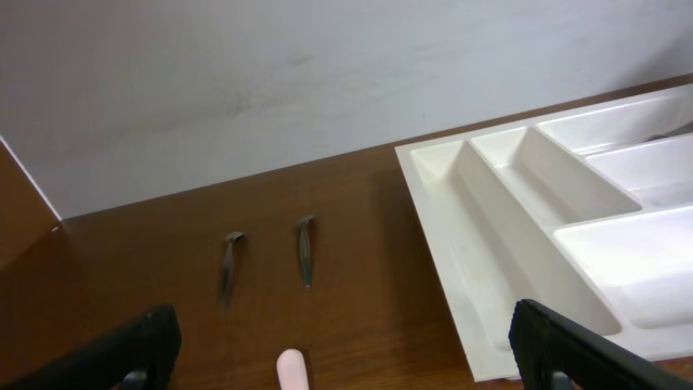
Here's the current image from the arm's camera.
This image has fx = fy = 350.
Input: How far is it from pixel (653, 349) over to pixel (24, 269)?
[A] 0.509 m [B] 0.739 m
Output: B
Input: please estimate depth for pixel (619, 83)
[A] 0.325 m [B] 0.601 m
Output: B
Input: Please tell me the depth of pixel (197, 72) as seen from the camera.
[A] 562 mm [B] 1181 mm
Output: A
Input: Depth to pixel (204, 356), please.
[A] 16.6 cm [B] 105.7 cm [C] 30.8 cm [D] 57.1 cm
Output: C
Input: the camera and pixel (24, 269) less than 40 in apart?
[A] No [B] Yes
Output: B
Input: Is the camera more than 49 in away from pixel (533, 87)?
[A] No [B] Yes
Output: A
